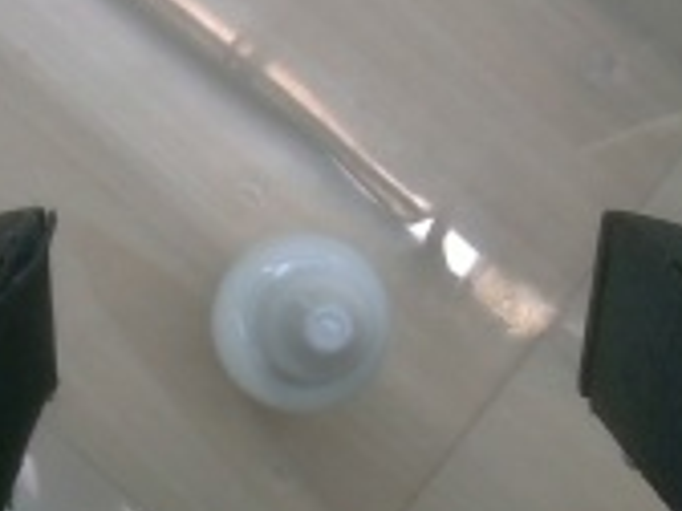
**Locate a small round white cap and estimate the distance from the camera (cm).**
x=302, y=322, 20.4 cm

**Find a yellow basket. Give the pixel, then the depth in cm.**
Yellow basket not visible

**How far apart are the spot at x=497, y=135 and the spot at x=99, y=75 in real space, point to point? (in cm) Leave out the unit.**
9.6

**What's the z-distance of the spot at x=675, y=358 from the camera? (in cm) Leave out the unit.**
9.2

